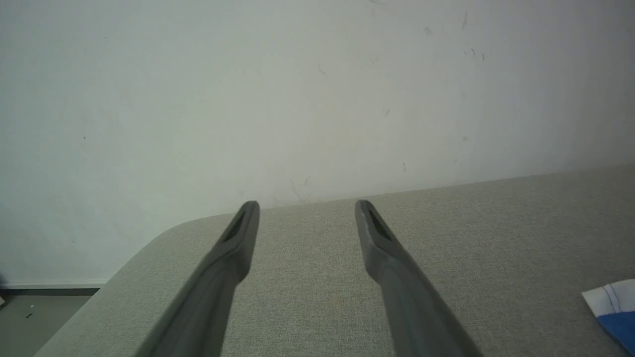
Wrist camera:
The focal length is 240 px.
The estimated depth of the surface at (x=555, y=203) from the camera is 11in.
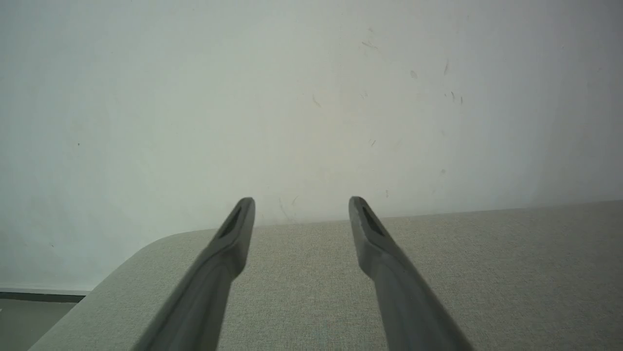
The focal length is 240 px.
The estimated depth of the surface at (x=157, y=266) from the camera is 16in.
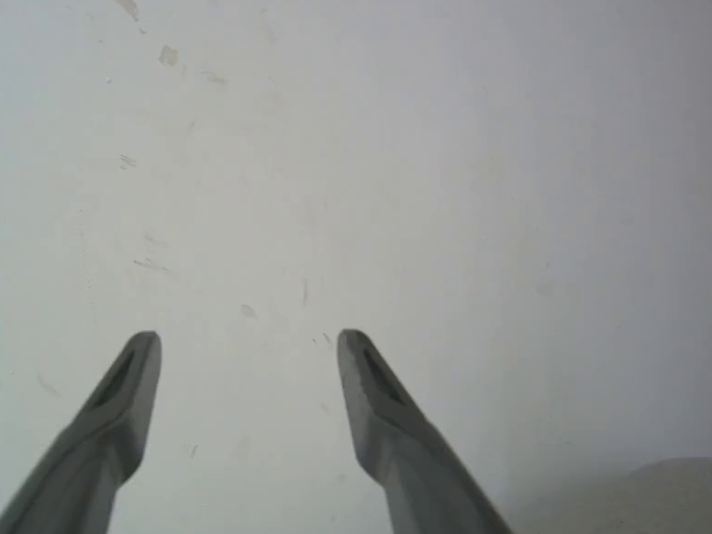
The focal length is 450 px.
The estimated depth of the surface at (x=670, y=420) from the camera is 28in.
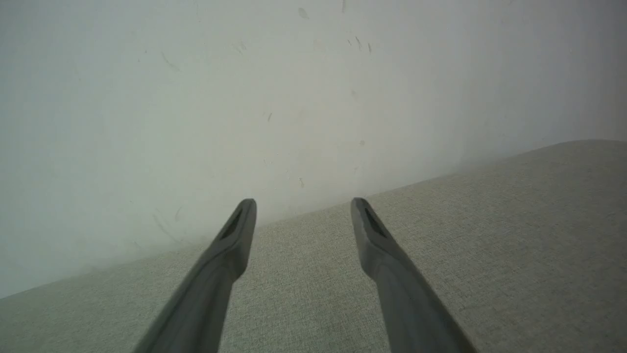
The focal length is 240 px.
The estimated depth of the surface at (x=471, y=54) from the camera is 17in.
